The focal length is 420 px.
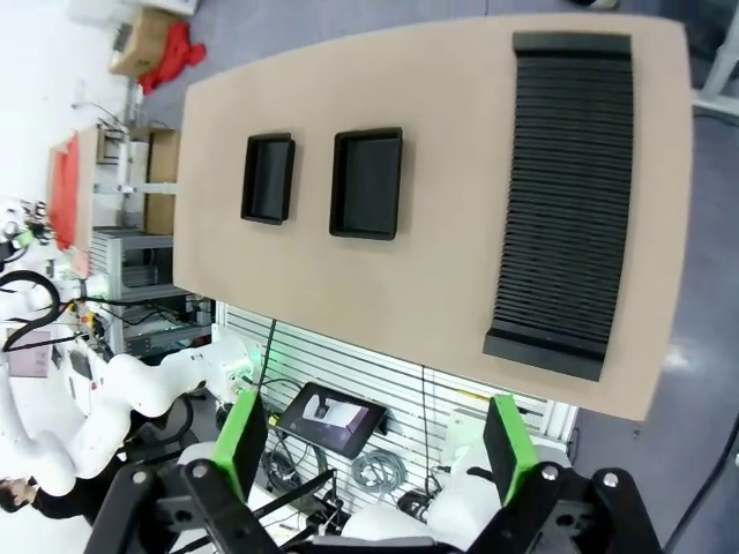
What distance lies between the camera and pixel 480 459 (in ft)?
2.236

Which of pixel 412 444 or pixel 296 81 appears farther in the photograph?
pixel 412 444

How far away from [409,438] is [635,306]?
0.585 metres

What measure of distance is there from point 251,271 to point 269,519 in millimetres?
810

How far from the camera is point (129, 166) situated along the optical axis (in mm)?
2253

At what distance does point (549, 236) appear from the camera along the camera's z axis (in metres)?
0.543

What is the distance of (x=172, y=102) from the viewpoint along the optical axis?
8.527ft

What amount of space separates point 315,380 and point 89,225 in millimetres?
1372

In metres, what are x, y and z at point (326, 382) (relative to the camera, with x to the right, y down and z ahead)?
(-0.109, 0.239, 1.026)

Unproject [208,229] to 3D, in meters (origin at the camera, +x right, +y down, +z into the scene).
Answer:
(-0.419, -0.154, 1.015)

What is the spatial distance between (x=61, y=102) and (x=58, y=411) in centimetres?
251.8

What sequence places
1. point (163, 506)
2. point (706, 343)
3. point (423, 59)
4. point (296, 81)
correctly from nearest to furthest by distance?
1. point (163, 506)
2. point (423, 59)
3. point (296, 81)
4. point (706, 343)

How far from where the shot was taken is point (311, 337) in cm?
103.6

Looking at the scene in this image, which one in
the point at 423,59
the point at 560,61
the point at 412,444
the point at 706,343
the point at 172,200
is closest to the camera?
the point at 560,61

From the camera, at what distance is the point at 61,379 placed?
2.579m

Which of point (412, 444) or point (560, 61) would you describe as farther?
point (412, 444)

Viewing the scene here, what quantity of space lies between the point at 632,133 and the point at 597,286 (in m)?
0.220

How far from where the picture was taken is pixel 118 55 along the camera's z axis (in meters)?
2.400

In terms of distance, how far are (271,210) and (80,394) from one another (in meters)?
2.387

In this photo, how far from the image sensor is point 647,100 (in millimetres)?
445

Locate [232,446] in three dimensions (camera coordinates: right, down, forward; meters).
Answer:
(-0.038, 0.044, 0.105)

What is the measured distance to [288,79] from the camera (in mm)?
810
